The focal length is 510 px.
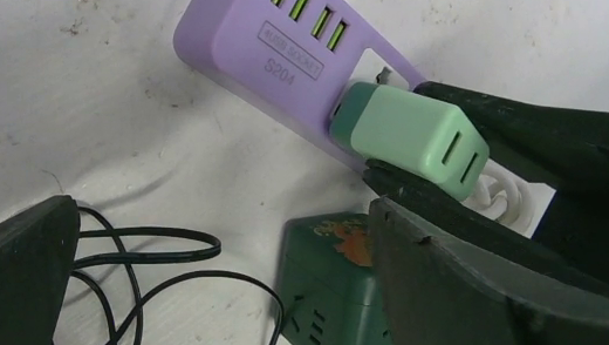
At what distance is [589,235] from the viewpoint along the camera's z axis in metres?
0.20

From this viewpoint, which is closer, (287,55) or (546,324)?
(546,324)

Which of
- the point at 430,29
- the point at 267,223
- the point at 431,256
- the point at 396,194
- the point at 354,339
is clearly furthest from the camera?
the point at 430,29

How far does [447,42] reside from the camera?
0.932ft

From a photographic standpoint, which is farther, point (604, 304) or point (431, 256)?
point (431, 256)

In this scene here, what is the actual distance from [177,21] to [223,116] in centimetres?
4.4

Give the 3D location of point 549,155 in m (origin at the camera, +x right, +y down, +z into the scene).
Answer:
(0.083, -0.006, 0.186)

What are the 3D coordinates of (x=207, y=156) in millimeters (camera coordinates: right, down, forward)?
(-41, -7, 212)

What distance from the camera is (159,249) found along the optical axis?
210 mm

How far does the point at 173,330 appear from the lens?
228mm

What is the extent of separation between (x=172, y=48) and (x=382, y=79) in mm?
86

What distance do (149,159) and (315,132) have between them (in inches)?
2.62

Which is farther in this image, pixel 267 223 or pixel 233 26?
pixel 267 223

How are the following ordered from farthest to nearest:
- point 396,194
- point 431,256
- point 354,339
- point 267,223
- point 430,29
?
point 430,29, point 267,223, point 354,339, point 396,194, point 431,256

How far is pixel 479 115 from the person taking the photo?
18.6cm

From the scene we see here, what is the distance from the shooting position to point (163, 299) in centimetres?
21.9

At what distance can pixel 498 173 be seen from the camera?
293 millimetres

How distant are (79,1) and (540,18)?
0.28 meters

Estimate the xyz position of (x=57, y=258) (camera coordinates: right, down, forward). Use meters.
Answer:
(-0.064, 0.023, 0.126)

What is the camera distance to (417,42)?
0.27 meters

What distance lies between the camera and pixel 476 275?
91mm

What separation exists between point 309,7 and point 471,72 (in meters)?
0.15

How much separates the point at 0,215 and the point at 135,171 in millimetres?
50
